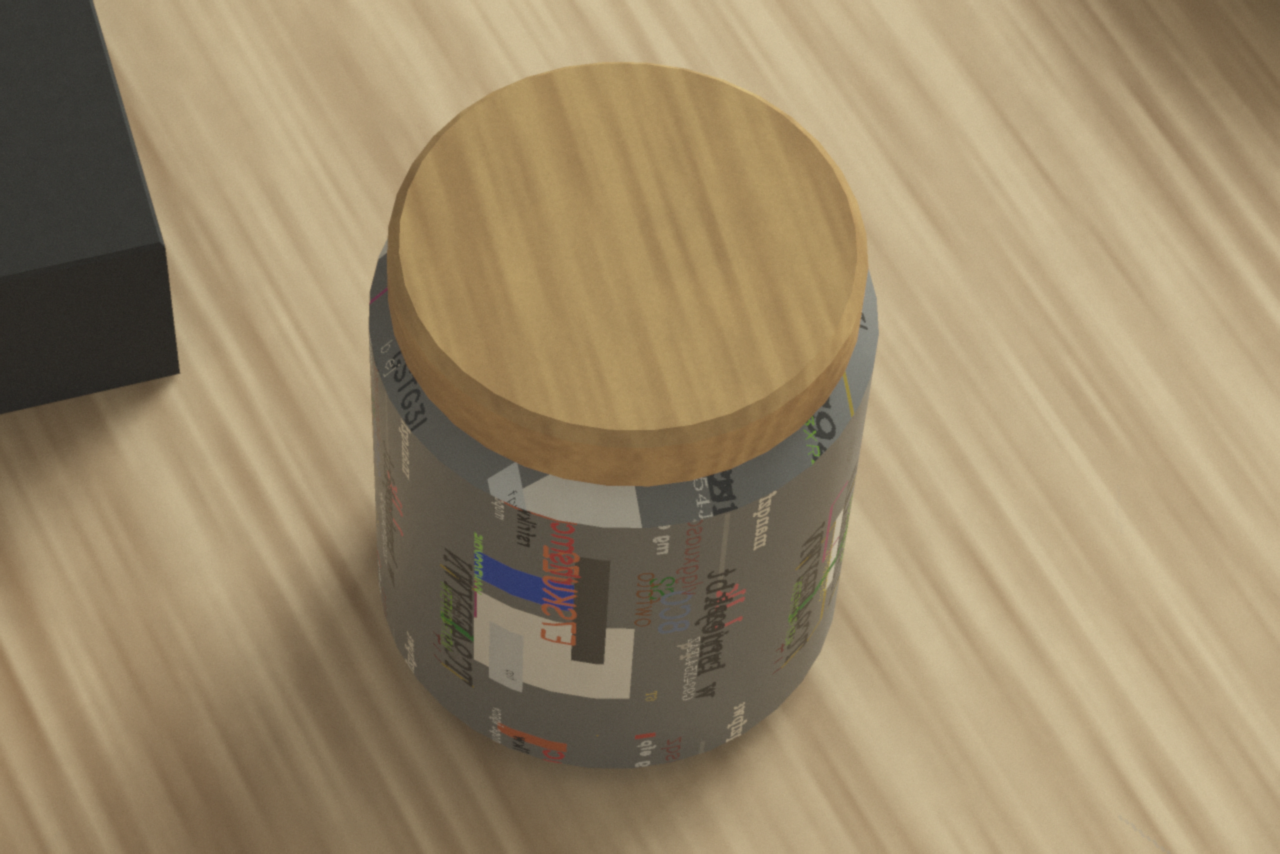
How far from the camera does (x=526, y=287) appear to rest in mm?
578

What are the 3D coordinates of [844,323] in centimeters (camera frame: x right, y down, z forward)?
(3.3, -1.7, 57.8)

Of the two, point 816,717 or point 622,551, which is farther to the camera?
point 816,717

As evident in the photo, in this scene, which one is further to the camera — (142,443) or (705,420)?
(142,443)

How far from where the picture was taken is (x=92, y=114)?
67.6 centimetres

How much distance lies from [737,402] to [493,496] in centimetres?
4.3

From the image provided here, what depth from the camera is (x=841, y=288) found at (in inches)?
22.86

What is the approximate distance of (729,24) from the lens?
29.51 inches

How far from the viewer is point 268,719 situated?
0.653m

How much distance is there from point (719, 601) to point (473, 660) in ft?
0.163

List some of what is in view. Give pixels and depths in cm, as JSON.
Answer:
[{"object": "jar", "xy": [617, 411], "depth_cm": 56.6}]

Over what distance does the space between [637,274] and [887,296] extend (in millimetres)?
140

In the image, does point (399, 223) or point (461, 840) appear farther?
point (461, 840)

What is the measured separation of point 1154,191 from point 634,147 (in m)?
0.170

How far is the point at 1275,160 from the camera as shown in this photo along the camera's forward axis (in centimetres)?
73.5

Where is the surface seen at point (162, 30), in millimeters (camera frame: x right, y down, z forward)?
(-98, -82, 743)

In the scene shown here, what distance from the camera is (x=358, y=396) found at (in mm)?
694

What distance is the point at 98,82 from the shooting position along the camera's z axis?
2.232ft
